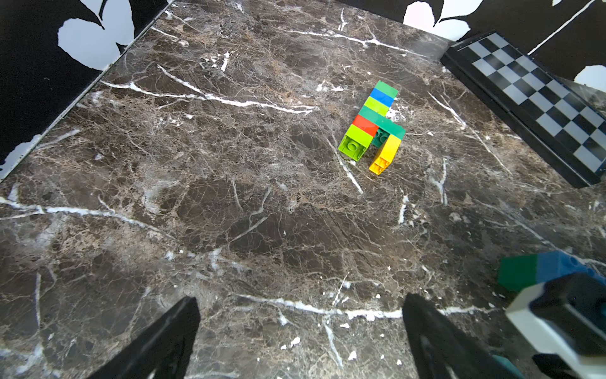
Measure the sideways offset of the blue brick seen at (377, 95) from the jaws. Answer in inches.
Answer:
4.4 in to the right.
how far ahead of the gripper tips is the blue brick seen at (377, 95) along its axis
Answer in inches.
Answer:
9.9 in.
